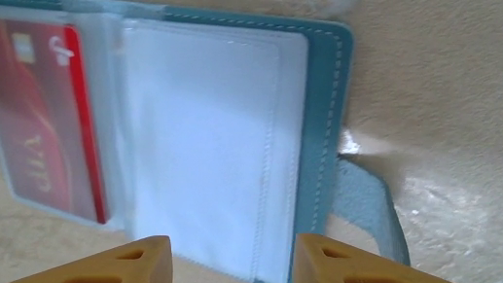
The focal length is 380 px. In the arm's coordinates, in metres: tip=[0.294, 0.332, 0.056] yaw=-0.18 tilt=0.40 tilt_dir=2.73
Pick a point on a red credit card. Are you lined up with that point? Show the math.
Red credit card: pixel (29, 58)
Where the gripper would land: (281, 173)
Error right in the picture ≈ -0.098 m
Error up in the picture ≈ 0.033 m
Picture right, in the arm's axes = (cos(yaw), sin(yaw)) = (cos(-0.18), sin(-0.18)) = (0.984, -0.179)
Picture up, in the arm's axes = (-sin(yaw), cos(yaw)) = (0.179, 0.984)
Move = error right · picture right + error up · picture up = -0.098 · (0.984, -0.179) + 0.033 · (0.179, 0.984) = (-0.091, 0.050) m
New position = tip + move = (0.294, 0.332) + (-0.091, 0.050) = (0.203, 0.382) m
Distance to move = √((-0.091)² + 0.050²) = 0.104 m
Lined up (within 0.02 m)? 0.104 ≥ 0.02, so no
